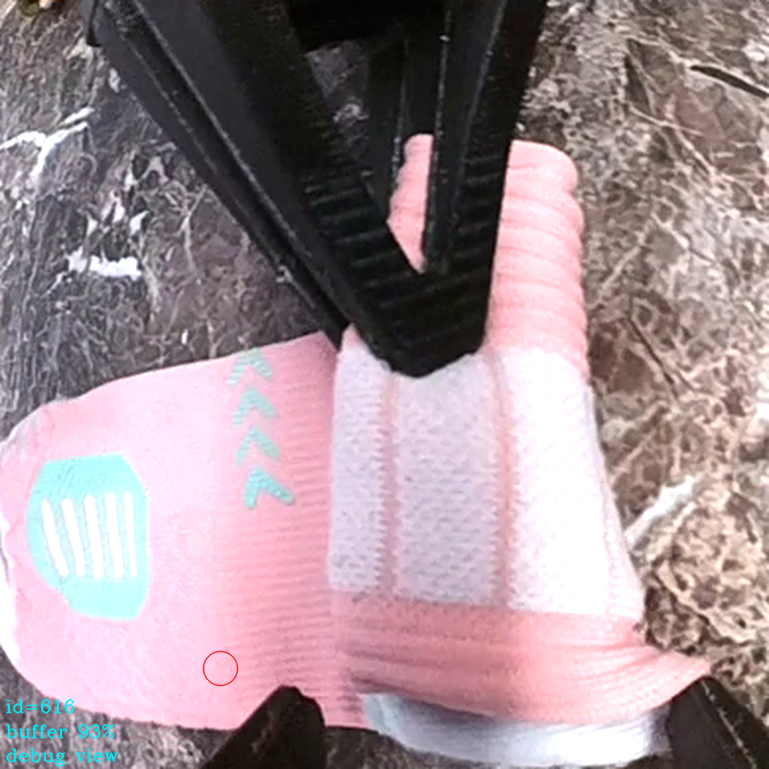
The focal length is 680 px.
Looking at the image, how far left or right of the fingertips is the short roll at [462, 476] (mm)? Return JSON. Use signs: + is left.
{"left_mm": 6}
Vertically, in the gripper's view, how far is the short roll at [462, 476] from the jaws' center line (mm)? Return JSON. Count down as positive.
{"down_mm": -34}
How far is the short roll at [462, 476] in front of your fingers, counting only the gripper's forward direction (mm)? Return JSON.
{"estimate_mm": 16}
